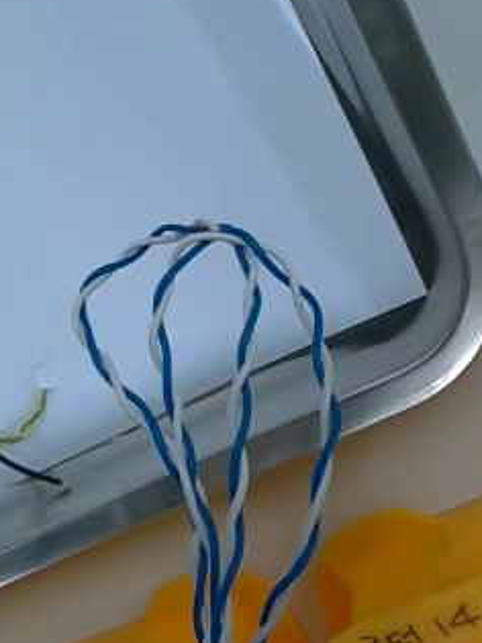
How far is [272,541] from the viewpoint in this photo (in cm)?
26.5

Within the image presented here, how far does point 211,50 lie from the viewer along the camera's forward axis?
0.224 meters

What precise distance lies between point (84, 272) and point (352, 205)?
0.081 metres

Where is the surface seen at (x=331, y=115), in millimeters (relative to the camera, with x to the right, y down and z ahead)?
(25, -57, 226)

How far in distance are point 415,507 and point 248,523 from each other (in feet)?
0.179

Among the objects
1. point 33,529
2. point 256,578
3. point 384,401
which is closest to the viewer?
point 384,401

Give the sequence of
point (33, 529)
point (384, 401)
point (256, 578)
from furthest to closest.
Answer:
point (256, 578) → point (33, 529) → point (384, 401)

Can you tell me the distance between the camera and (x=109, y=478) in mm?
242

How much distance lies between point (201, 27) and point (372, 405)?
11.4 cm

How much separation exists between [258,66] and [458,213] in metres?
0.069

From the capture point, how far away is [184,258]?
0.237m

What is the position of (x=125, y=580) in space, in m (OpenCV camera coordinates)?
(-0.040, 0.089, 0.273)

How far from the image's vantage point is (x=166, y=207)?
236 mm

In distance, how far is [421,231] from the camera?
225mm

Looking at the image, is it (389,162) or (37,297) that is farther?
(37,297)

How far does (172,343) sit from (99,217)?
0.143 ft

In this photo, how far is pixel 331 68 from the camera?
22.1cm

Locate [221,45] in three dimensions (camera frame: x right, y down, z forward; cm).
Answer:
(-0.5, -7.6, 22.4)

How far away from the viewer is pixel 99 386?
0.250 metres

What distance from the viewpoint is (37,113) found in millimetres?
232

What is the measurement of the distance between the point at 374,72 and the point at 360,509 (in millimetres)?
137

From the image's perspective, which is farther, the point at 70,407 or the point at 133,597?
the point at 133,597

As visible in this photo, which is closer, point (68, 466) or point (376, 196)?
point (376, 196)
